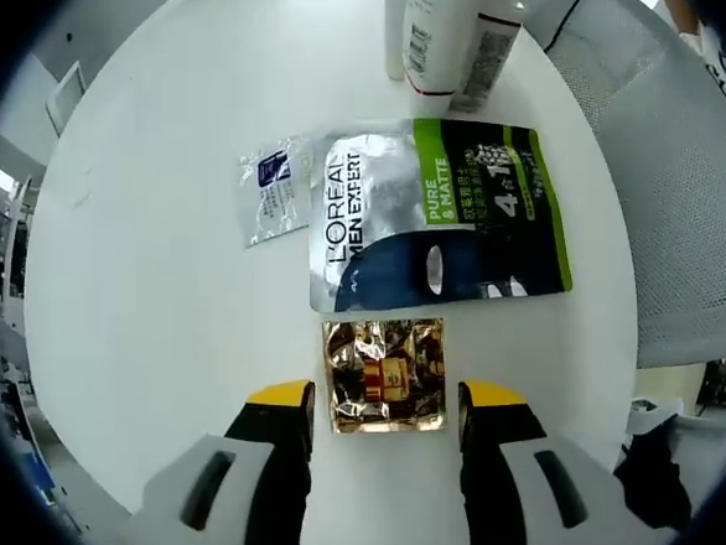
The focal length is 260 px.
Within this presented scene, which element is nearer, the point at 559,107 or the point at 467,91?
the point at 467,91

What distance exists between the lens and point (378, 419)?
0.414 ft

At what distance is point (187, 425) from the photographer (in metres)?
0.132

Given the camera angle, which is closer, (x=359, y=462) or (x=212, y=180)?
(x=359, y=462)

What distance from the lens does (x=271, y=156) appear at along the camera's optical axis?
153 mm

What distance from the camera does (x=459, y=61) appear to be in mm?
92

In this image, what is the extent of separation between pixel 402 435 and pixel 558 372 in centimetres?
10.3

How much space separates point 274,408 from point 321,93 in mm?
197

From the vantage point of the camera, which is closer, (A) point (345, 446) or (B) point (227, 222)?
(A) point (345, 446)

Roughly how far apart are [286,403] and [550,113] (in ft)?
0.874

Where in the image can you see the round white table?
(151,341)

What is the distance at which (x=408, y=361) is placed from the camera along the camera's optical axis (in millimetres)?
130

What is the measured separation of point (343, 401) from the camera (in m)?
0.129

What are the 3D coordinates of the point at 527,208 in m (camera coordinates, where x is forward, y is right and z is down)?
(0.134, 0.099, -0.039)

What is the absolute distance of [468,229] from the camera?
0.438 feet

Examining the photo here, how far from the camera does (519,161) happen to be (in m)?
0.139

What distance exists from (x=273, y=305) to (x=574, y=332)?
0.608ft

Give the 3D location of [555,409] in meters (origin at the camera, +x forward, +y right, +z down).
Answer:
(0.117, 0.122, 0.090)
